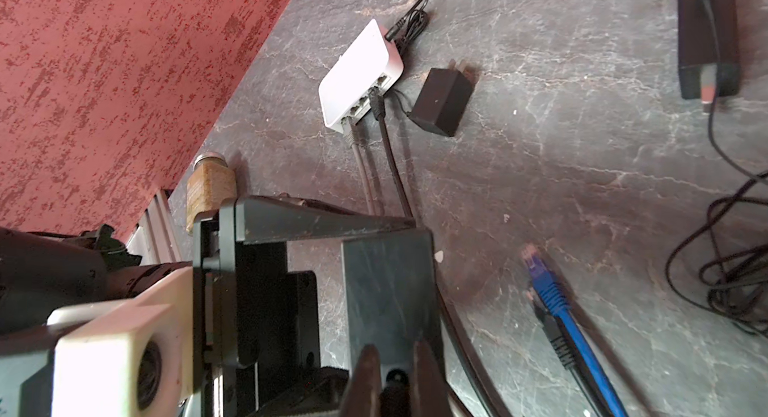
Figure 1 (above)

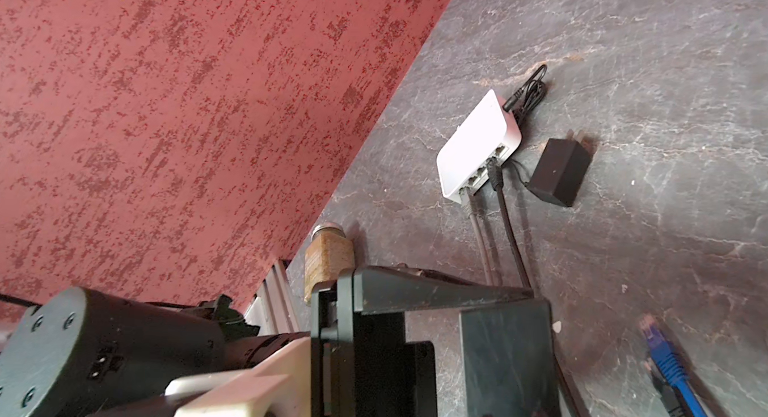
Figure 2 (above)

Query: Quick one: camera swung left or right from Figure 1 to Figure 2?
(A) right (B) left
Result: (B)
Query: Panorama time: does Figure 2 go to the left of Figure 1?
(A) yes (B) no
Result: (A)
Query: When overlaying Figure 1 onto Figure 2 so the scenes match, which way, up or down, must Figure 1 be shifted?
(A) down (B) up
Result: (A)
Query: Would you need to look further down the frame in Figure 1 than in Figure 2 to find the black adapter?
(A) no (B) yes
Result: (A)
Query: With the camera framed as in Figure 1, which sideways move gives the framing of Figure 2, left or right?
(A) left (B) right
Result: (A)
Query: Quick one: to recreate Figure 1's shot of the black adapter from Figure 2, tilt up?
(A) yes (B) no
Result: (B)
